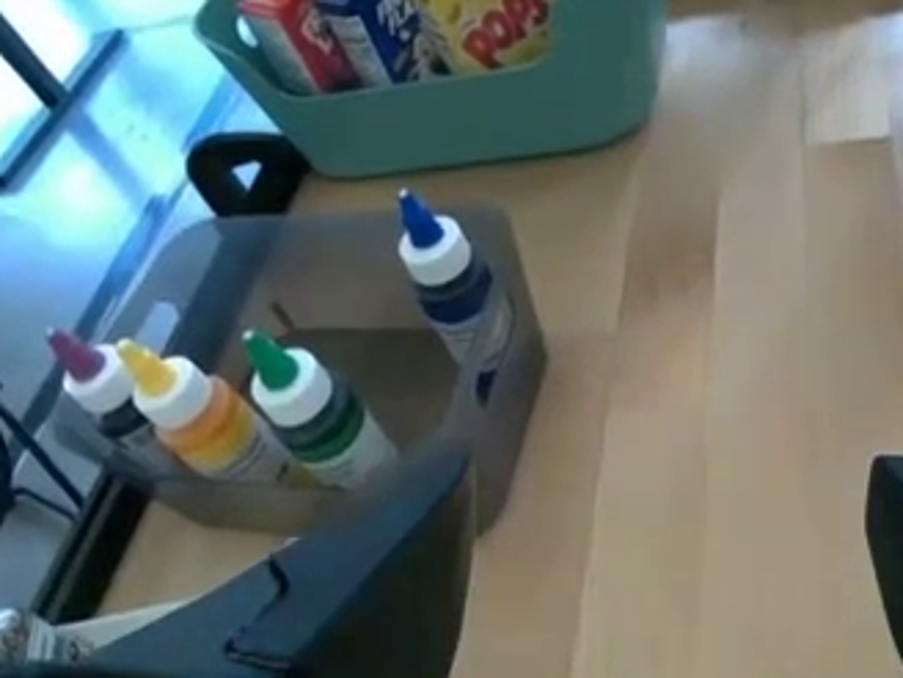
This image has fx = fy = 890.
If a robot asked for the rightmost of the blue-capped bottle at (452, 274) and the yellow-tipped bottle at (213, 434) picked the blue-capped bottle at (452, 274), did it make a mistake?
no
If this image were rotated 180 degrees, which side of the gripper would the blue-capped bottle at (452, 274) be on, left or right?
right
